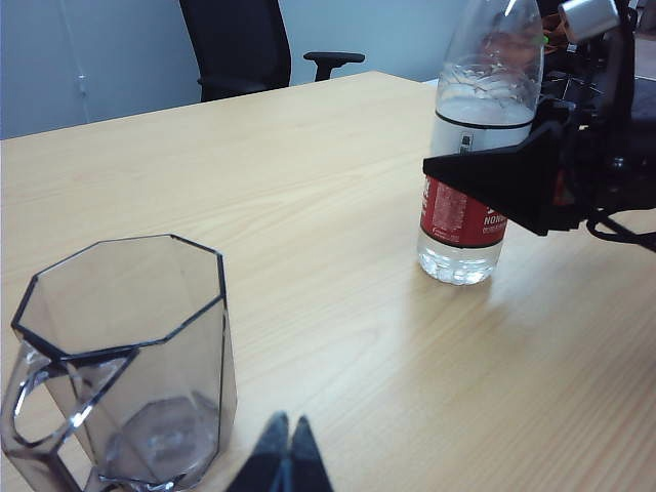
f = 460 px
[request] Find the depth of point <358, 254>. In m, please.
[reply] The depth is 0.400 m.
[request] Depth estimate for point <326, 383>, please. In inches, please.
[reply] The camera is 11.1 in from point <326, 383>.
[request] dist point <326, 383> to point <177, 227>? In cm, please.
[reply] That's roughly 23.1 cm.
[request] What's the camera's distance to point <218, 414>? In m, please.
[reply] The camera is 0.213 m from point <218, 414>.
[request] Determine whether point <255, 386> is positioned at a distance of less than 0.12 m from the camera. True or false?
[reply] False.
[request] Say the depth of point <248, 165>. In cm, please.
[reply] The depth is 55.9 cm.
